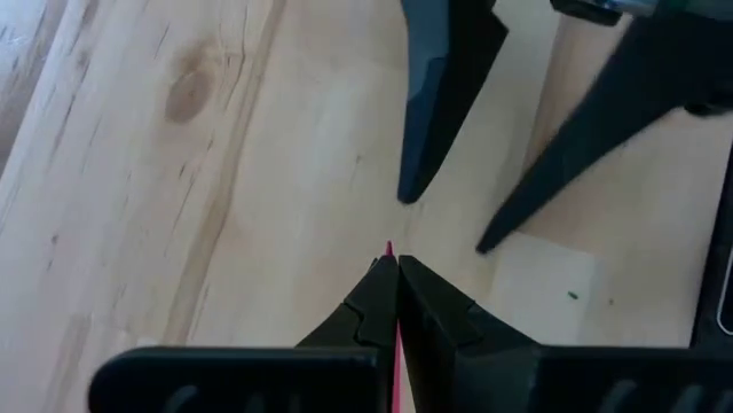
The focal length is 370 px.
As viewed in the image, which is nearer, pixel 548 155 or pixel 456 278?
pixel 548 155

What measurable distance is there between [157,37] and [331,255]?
0.128 metres

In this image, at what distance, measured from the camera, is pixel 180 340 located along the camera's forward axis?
0.520 ft

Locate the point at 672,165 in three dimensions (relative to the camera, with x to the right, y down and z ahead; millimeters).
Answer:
(143, -21, 173)

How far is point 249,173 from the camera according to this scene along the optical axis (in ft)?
0.542

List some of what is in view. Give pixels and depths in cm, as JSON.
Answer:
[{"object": "counter", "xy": [172, 172], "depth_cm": 16.4}]

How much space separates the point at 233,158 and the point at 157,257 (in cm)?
5.4

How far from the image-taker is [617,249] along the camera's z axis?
0.169 m

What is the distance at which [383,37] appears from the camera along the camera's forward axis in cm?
17.2

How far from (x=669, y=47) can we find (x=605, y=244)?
0.099 m

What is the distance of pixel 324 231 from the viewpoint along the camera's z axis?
0.164 m

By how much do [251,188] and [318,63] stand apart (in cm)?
6.5

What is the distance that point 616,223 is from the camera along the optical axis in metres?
0.170

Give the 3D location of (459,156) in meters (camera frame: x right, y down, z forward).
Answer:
(0.041, -0.024, 0.169)

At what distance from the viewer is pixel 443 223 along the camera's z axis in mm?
167

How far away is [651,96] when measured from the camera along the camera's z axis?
10.1 centimetres

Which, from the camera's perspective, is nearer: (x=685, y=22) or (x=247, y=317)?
(x=685, y=22)

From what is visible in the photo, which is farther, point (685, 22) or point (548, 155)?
point (548, 155)
